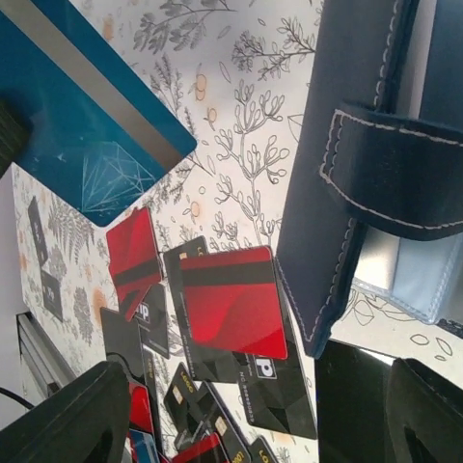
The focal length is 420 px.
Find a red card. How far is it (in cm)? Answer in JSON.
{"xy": [228, 279], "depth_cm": 22.4}
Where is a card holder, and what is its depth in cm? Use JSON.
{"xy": [424, 180], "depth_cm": 7.7}
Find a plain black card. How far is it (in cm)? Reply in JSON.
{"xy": [211, 362], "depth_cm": 24.9}
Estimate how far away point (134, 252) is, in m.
0.313
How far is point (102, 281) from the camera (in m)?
0.375
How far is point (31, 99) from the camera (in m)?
0.137
